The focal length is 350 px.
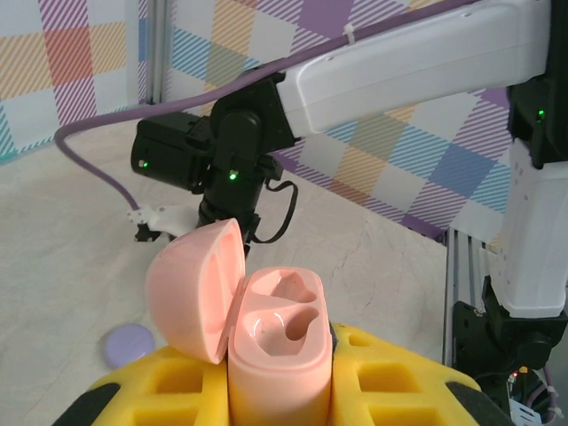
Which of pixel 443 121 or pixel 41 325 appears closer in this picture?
pixel 41 325

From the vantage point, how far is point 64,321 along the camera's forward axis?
380mm

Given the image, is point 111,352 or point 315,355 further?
point 111,352

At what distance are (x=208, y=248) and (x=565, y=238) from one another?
36.4 cm

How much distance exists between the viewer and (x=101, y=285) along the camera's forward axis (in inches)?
16.73

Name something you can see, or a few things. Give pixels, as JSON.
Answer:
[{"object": "salmon-pink charging case", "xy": [280, 355]}, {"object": "purple cable", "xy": [94, 169]}]

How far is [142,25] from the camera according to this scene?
72.2cm

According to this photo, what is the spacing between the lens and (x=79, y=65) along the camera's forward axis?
0.623m

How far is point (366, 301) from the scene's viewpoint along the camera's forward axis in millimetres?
517

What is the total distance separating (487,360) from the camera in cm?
43.6

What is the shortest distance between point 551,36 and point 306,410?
10.52 inches

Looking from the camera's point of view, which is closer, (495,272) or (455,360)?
(495,272)

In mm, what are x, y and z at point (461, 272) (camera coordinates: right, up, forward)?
(331, -105, 629)

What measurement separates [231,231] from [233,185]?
243 mm

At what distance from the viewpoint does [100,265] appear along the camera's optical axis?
44.6cm

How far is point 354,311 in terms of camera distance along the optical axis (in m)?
0.497

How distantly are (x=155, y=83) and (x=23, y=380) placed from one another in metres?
0.667

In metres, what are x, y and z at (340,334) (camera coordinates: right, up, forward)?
(0.014, -0.027, 0.079)
